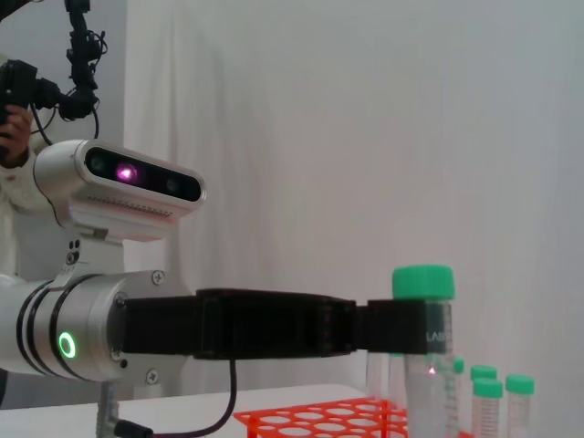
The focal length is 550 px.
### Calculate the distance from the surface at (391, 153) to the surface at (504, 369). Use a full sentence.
The direct distance between the surface at (391, 153) and the surface at (504, 369) works out to 32.1 centimeters.

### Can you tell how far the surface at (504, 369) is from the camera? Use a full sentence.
Judging by eye, the surface at (504, 369) is 62.0 centimeters from the camera.

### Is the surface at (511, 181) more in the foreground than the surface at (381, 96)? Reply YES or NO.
YES

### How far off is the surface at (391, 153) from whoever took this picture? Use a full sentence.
The estimated depth of the surface at (391, 153) from the camera is 78.1 centimeters.

